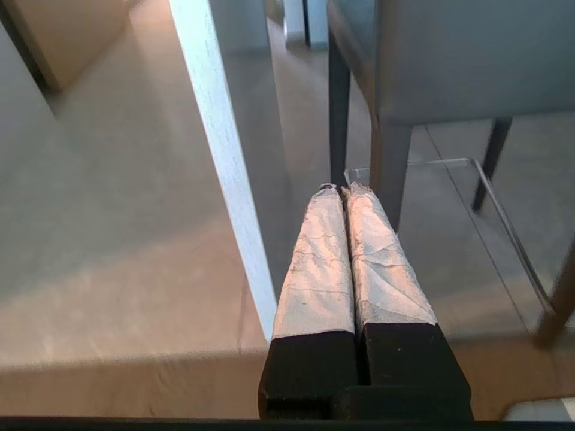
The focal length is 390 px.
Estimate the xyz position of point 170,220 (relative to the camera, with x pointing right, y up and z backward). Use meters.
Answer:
(-0.336, -0.016, -1.145)

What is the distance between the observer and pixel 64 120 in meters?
1.715

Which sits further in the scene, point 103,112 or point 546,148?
point 103,112

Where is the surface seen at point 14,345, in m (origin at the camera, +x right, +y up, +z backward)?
(-0.603, -0.288, -0.883)

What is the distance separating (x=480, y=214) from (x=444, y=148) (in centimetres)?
32.7

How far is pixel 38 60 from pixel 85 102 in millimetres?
259

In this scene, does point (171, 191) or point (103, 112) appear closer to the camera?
point (171, 191)

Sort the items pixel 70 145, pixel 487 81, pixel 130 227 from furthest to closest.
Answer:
pixel 70 145 → pixel 130 227 → pixel 487 81

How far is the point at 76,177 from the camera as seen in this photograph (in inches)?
53.81

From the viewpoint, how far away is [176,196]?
48.46 inches

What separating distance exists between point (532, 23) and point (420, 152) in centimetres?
96.0

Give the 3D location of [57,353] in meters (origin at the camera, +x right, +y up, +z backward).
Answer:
(-0.494, -0.298, -0.855)

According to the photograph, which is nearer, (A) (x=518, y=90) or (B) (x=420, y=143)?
(A) (x=518, y=90)

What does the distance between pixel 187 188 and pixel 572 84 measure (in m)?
1.064

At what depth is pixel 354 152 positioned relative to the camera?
131.9 centimetres

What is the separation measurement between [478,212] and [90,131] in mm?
1470

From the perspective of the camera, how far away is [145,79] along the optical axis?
1.969m

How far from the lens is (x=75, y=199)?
127.2cm

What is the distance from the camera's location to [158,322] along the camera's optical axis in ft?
2.903

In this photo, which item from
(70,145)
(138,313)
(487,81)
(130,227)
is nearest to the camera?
(487,81)

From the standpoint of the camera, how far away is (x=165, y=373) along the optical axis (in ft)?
2.605

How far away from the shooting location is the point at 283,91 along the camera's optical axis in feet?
5.627

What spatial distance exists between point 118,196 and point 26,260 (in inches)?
12.13
